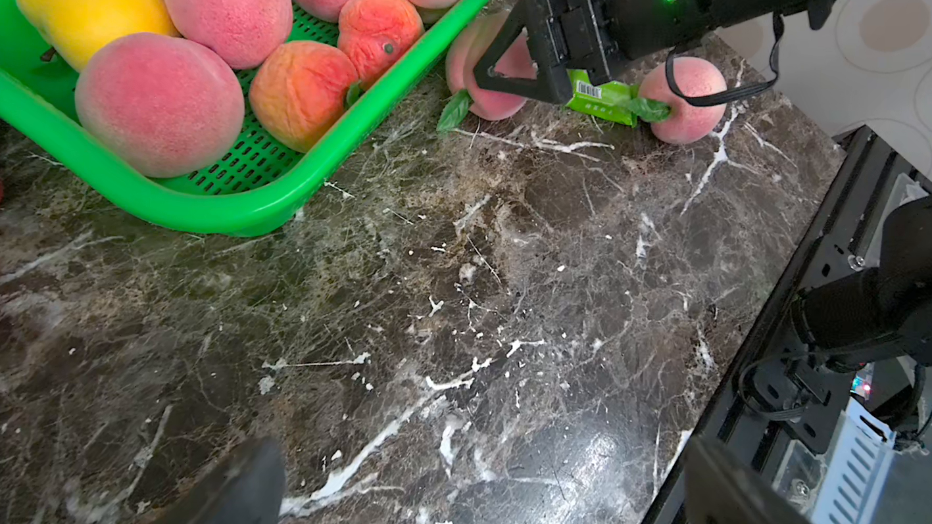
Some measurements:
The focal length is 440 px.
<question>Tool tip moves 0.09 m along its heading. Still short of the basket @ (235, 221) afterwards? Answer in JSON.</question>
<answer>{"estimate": true}</answer>
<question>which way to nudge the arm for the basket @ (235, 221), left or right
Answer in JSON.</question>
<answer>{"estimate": "left"}</answer>
